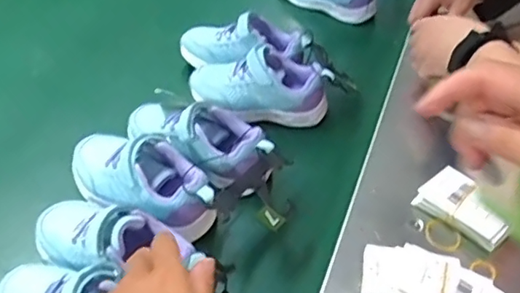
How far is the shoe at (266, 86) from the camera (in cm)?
65.3
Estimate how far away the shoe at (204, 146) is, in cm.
58.9
